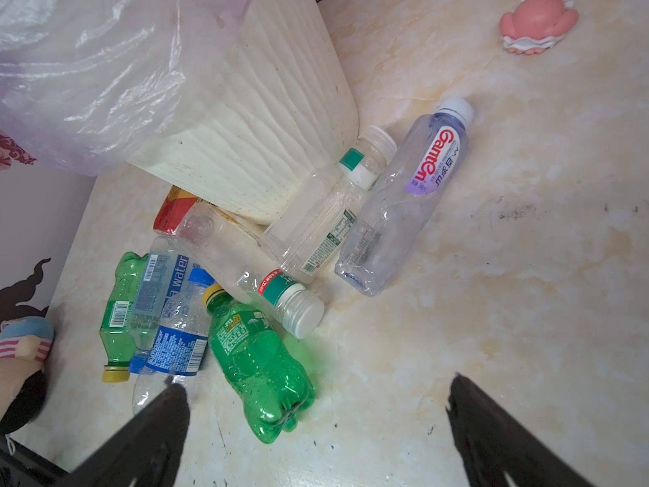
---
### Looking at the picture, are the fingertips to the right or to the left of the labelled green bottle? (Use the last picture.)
right

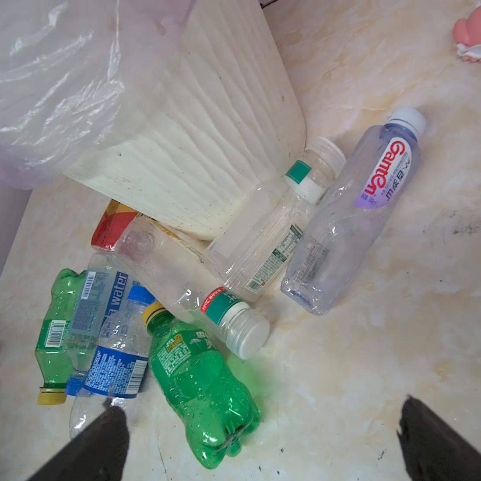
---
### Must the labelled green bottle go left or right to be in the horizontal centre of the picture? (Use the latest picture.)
right

